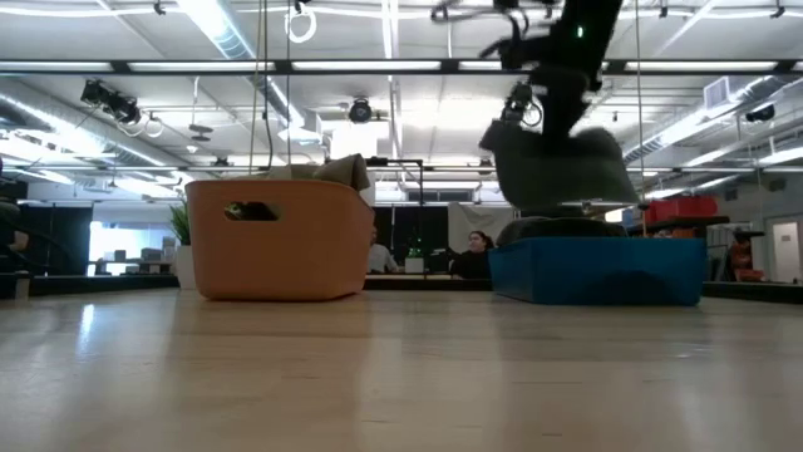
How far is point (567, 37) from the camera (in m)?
0.432
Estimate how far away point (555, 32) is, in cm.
43.7
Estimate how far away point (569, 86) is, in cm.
38.6
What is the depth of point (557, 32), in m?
0.437
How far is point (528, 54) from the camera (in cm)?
45.6
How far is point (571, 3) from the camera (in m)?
0.426
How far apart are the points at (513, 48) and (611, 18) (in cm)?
9.9
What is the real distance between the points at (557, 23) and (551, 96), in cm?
7.5
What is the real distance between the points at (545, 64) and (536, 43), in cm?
6.7
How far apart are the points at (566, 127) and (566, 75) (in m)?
0.096
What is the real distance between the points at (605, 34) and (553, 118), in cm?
9.6
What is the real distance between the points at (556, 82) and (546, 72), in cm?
1.4
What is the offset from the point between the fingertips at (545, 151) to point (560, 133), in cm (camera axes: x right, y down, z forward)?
0.9, -1.6, -2.4
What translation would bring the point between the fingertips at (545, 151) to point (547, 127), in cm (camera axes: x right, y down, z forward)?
-0.5, -2.4, -2.1
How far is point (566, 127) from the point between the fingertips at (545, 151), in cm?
4.1
